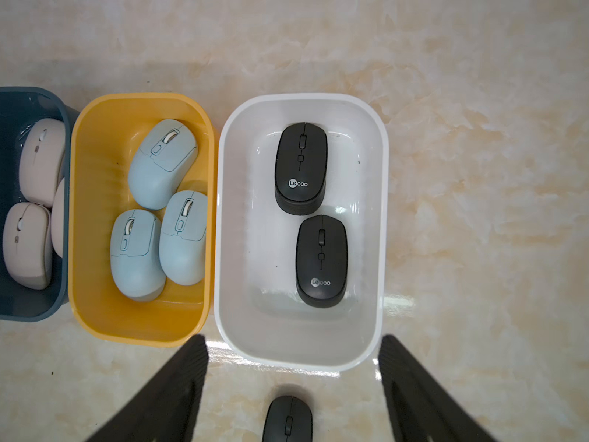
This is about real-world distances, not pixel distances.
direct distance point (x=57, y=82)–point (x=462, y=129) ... 53.3 centimetres
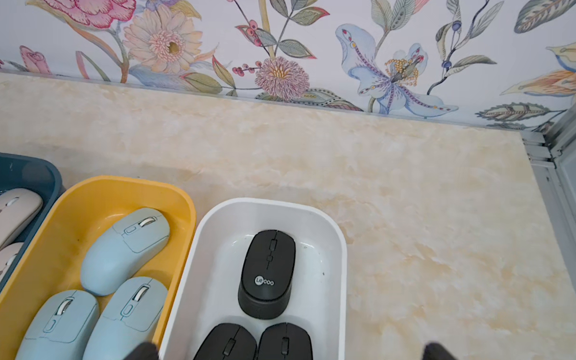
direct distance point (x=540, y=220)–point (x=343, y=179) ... 27.3 centimetres
